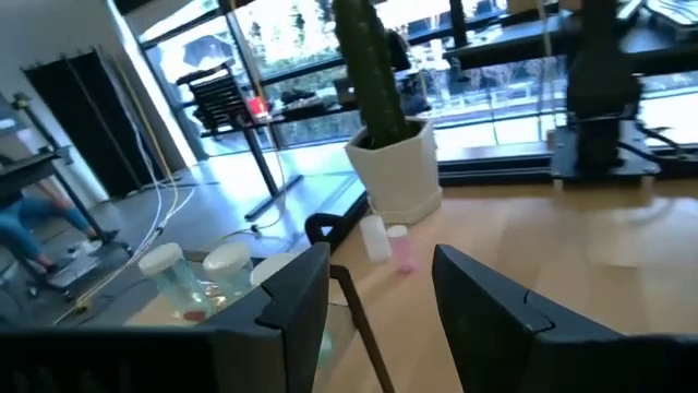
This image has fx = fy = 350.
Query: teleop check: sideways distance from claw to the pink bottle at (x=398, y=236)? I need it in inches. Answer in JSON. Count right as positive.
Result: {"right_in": 1.9}
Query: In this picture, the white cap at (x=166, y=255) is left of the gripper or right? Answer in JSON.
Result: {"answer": "left"}
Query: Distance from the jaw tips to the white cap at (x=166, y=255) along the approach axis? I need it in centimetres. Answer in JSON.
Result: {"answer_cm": 11.4}
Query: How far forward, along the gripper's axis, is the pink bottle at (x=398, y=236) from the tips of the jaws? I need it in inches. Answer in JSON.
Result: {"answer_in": 12.2}
